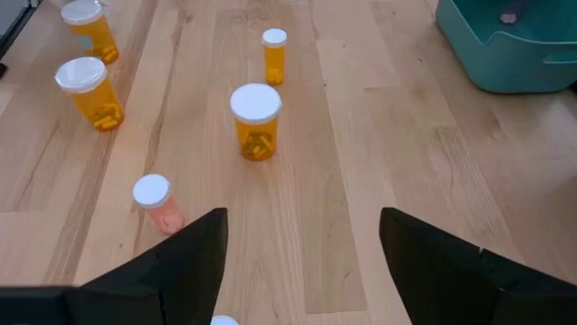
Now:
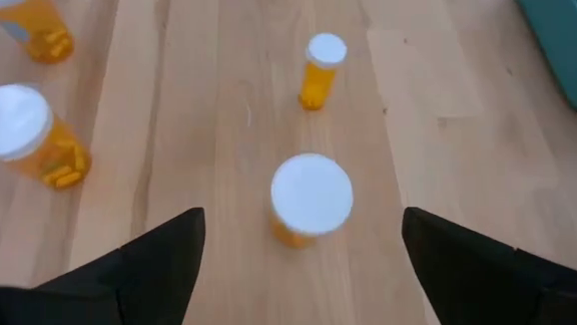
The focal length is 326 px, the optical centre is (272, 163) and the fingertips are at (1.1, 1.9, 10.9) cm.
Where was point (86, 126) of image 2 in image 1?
[123, 97]
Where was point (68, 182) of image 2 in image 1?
[109, 126]
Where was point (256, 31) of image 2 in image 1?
[239, 44]
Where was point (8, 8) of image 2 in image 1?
[83, 26]
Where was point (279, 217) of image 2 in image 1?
[235, 113]
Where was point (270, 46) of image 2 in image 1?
[248, 52]
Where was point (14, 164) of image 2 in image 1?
[82, 99]
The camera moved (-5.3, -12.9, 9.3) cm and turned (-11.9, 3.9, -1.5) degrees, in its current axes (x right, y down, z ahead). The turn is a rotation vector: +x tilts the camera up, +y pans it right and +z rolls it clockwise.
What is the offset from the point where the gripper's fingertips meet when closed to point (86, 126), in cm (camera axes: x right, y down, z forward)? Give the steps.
Same point in image 1: (123, 97)
Lens distortion: small
Corrected for the turn = (123, 97) rotated by (11.9, -3.9, 1.5) degrees = (86, 14)
Shift in y = 14 - 126 = -112 px
Pixels from centre = 14 - 163 = -149 px
Depth = (focal length * move down - pixels from centre * move ahead) / shift = (326 * (-12.9) - (-149) * 9.3) / (-112) = (-4205.4 - (-1385.7)) / (-112) = -2819.7 / (-112) = 25.2 cm
Right of the camera = (x - centre x) * depth / focal length = (86 - 272) * 25.2 / 326 = -14.4 cm
Down from the camera = (y - centre y) * depth / focal length = (126 - 163) * 25.2 / 326 = -2.9 cm
From the fingertips = (right, down, depth) - fingertips = (-14.4, -2.9, 25.2) - (1.1, 1.9, 10.9) = (-15.5, -4.8, 14.3) cm
Is that point where the fingertips would close? no
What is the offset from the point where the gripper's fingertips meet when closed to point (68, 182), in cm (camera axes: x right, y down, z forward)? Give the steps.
Same point in image 1: (109, 126)
Lens distortion: small
Corrected for the turn = (109, 126) rotated by (11.9, -3.9, 1.5) degrees = (73, 47)
Shift in y = 47 - 182 = -135 px
Pixels from centre = 47 - 163 = -116 px
Depth = (focal length * move down - pixels from centre * move ahead) / shift = (326 * (-12.9) - (-116) * 9.3) / (-135) = (-4205.4 - (-1078.8)) / (-135) = -3126.6 / (-135) = 23.2 cm
Right of the camera: about -14.7 cm
Down from the camera: about 1.3 cm
From the fingertips = (right, down, depth) - fingertips = (-14.7, 1.3, 23.2) - (1.1, 1.9, 10.9) = (-15.8, -0.6, 12.3) cm
Is that point where the fingertips would close? no
